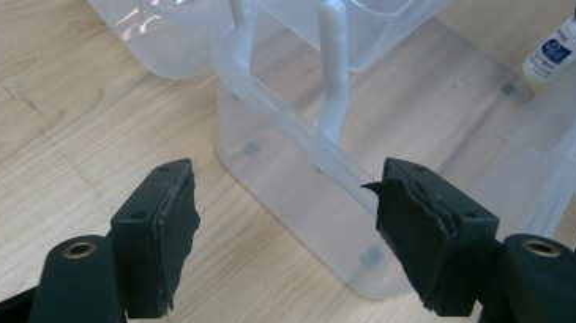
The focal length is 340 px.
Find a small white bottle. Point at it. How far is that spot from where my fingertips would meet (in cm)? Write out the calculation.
Where the fingertips would meet: pixel (292, 211), depth ≈ 11.4 cm
Small white bottle: pixel (572, 43), depth ≈ 28.6 cm
Ahead = object depth - fingertip depth = 28.6 - 11.4 = 17.2 cm
Right of the fingertips ≈ 24.9 cm
Down from the fingertips ≈ -13.0 cm
Total distance = √(ahead² + right² + down²) = √(17.2² + 24.9² + (-13.0)²) = 32.9 cm
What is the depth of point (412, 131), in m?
0.300
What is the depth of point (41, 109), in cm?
25.5
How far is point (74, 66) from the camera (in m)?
0.277
